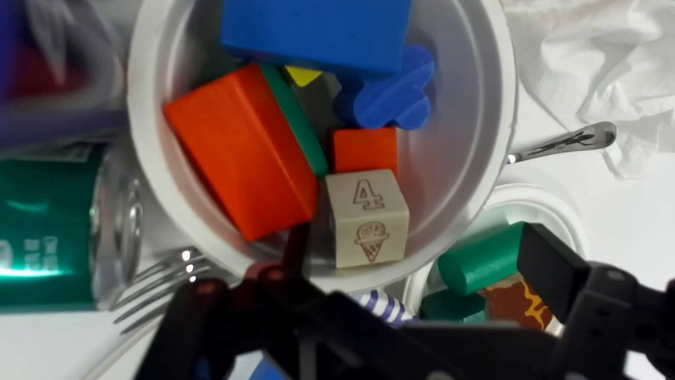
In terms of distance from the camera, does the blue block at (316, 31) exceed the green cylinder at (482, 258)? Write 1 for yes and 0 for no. 0
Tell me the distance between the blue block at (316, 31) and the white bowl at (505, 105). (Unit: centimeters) 9.6 cm
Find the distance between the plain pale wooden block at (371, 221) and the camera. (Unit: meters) 0.152 m
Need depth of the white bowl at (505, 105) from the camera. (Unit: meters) 0.173 m
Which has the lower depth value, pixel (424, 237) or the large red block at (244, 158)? the large red block at (244, 158)
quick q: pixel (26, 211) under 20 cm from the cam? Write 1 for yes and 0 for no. 1
